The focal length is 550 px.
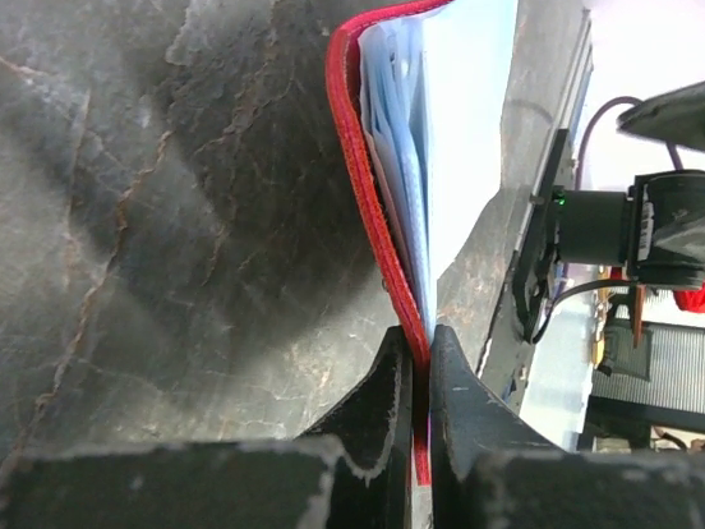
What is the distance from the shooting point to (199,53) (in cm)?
12.9

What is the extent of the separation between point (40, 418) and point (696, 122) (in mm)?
195

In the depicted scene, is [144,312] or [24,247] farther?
[144,312]

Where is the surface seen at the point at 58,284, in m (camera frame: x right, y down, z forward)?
(-0.052, 0.004, 0.106)

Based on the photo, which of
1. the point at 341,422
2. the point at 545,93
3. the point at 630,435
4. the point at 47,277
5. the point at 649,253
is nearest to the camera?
the point at 341,422

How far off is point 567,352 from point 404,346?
57.6cm

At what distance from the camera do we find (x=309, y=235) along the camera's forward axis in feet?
0.56

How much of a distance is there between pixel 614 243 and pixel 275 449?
432 millimetres

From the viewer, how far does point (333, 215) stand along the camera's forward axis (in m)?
0.18

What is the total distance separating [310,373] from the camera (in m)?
0.18

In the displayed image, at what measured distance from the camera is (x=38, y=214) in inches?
4.04

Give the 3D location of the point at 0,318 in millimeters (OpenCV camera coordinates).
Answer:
(-57, 9, 99)

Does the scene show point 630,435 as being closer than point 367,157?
No

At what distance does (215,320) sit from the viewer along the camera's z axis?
0.458 feet

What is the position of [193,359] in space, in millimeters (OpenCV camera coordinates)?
(-36, 22, 135)

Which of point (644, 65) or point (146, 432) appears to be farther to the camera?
point (644, 65)

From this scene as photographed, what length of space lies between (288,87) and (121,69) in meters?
0.05

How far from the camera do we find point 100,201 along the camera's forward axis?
11.2 cm

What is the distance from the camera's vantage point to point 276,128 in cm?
15.4

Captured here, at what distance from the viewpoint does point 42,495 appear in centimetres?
3.4

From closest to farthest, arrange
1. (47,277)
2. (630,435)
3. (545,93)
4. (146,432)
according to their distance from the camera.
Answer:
(47,277) → (146,432) → (545,93) → (630,435)
